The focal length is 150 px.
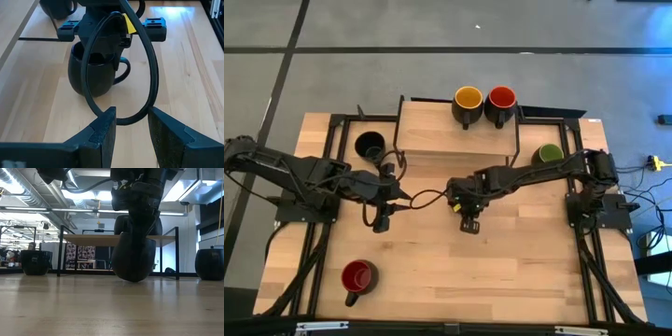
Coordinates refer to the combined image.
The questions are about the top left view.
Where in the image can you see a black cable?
(152, 74)

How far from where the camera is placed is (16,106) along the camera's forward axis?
36.9cm

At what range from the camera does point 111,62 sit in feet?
0.967

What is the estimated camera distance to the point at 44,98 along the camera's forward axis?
37.8cm

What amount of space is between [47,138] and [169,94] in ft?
0.976

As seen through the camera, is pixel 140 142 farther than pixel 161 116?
Yes

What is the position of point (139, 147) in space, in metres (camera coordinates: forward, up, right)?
(0.307, -0.131, 0.057)

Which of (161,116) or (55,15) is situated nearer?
(161,116)

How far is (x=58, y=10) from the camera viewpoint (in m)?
0.500

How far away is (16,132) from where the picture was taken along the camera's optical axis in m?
0.336

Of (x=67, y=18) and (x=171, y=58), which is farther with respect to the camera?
(x=67, y=18)

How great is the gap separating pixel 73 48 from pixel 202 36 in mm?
415

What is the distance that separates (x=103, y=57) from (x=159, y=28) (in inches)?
4.36

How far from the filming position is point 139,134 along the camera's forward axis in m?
0.322

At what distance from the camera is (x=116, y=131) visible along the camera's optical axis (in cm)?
32.7

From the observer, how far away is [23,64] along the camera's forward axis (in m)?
0.438

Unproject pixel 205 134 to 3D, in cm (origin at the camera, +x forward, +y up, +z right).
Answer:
(31.5, -10.8, 20.1)

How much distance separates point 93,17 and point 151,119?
16.4 cm
